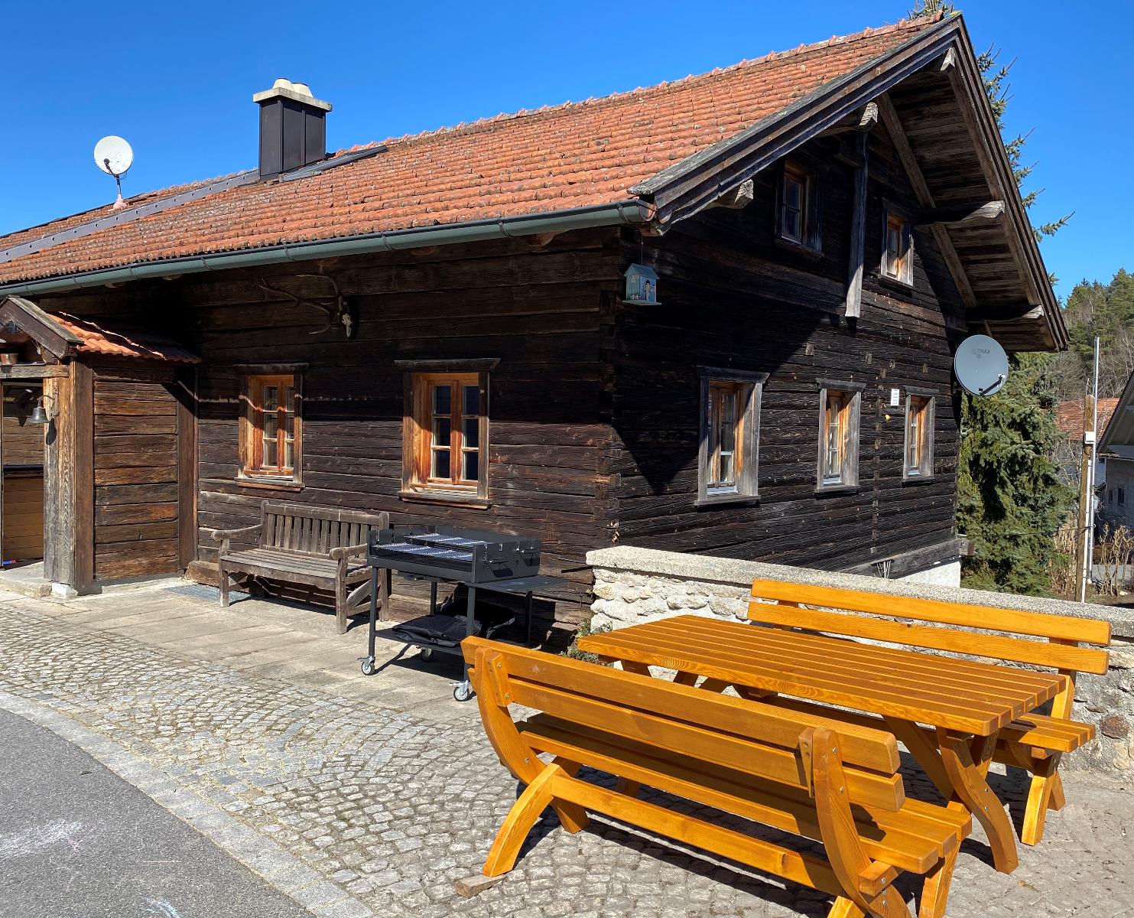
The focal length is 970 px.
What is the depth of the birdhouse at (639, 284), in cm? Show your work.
Edge pixels: (641, 264), (641, 305)
Physical span: about 31.1 cm
Apparent span = 305 - 264 = 41 px
Depth = focal length * physical span / apparent span = 970 * 31.1 / 41 = 735.8 cm
